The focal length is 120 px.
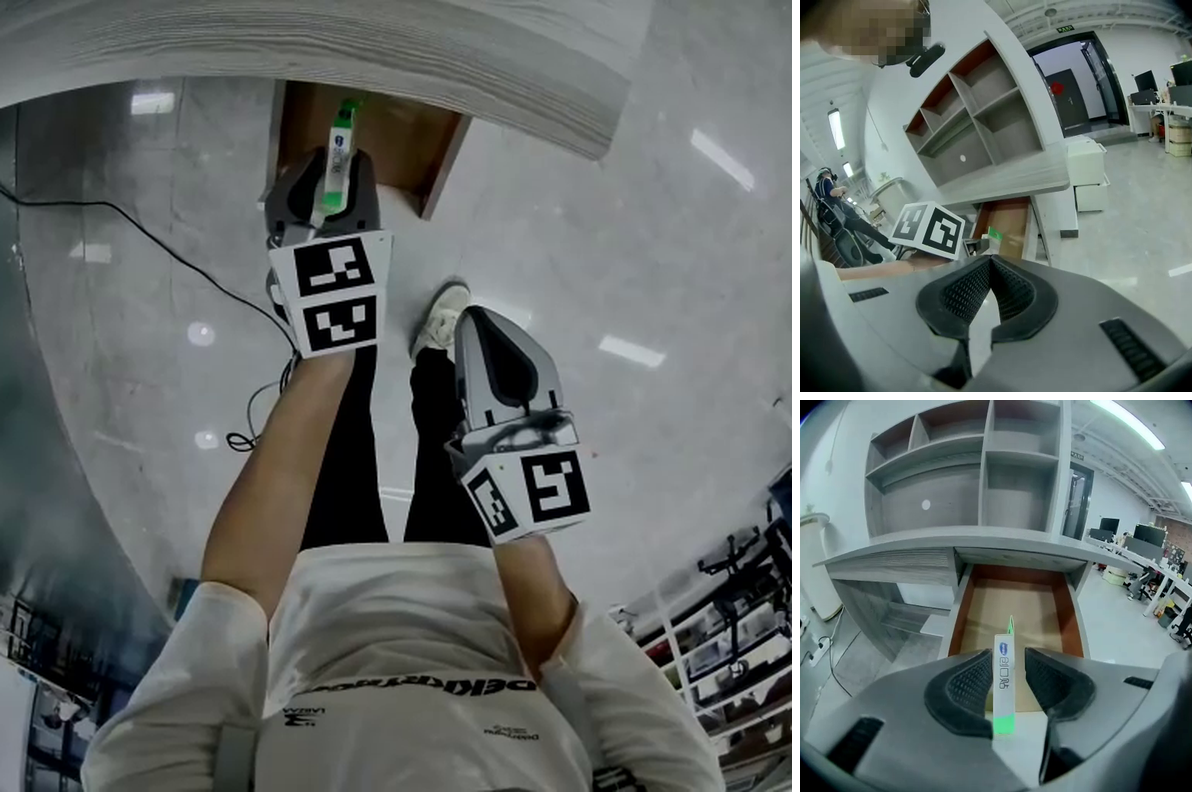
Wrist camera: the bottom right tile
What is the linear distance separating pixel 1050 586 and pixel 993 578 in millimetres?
130

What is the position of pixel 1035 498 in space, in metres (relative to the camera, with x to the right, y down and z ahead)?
(0.158, -0.409, 0.380)

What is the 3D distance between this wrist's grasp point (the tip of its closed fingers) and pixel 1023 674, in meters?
0.084

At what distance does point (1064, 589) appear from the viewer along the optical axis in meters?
0.188

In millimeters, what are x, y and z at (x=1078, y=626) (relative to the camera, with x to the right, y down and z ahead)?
(116, 44, 139)

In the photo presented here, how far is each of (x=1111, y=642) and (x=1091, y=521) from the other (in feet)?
11.183

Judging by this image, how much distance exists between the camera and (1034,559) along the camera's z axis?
166 mm

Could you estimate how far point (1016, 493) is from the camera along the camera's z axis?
14.91 inches

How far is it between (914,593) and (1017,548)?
0.763 m

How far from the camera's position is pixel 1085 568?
0.149 metres

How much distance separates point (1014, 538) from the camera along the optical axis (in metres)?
0.104

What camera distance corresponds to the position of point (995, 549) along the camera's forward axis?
0.155 m

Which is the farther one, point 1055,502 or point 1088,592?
point 1088,592

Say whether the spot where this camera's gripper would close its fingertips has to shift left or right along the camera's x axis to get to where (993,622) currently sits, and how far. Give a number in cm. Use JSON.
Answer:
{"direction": "left", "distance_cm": 2.2}

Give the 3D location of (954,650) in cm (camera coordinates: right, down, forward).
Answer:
(-5.7, 7.4, 14.8)

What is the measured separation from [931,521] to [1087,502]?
3.857 metres

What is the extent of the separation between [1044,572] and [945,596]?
566mm

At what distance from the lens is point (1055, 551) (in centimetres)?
10.5

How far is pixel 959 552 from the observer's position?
0.168 metres

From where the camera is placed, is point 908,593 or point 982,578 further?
point 908,593

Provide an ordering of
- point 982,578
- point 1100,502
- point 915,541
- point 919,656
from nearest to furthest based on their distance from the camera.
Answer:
point 915,541 → point 982,578 → point 919,656 → point 1100,502

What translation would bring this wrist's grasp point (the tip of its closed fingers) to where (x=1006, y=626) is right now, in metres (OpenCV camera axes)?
(-0.001, 0.001, 0.089)

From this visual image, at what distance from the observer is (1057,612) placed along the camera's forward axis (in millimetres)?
206

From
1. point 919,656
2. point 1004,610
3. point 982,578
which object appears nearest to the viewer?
point 1004,610

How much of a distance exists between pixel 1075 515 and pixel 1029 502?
367.0 centimetres

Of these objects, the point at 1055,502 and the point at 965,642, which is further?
the point at 1055,502

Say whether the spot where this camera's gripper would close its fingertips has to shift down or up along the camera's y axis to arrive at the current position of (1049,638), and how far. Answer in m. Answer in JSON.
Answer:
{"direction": "down", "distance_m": 0.022}
